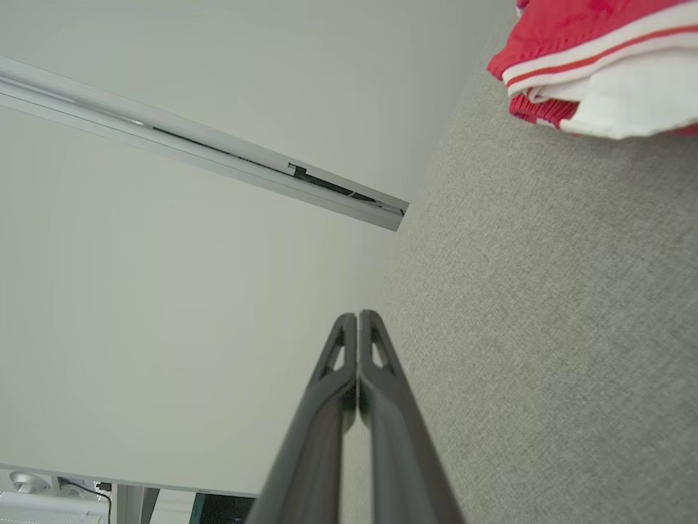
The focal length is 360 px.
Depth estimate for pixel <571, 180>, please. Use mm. 182mm
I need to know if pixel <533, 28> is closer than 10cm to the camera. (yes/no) no
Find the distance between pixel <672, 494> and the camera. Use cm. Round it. 10cm
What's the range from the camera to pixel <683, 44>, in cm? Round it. 10cm
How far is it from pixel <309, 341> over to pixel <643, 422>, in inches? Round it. 30in
